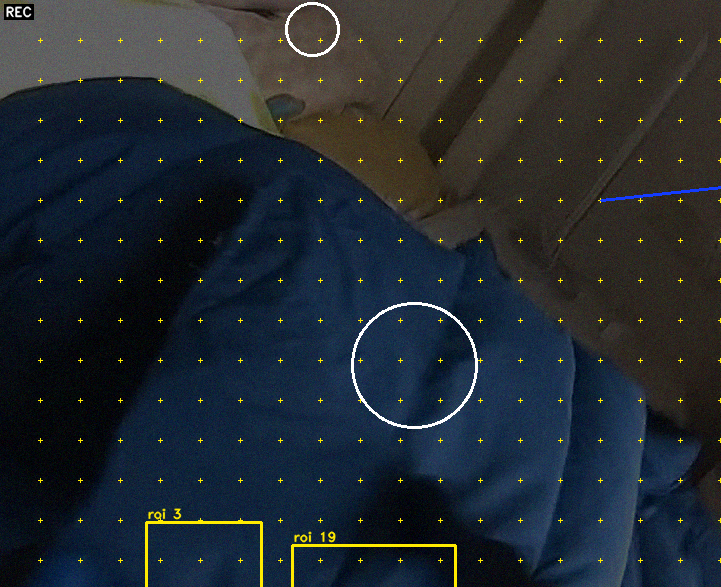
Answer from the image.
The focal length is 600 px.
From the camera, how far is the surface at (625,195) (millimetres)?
934
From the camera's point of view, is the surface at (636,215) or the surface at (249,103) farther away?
surface at (636,215)
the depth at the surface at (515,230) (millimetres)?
973
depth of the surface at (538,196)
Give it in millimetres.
999
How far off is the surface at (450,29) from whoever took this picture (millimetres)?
963
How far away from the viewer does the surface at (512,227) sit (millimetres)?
972
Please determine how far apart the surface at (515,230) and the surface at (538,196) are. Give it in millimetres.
84
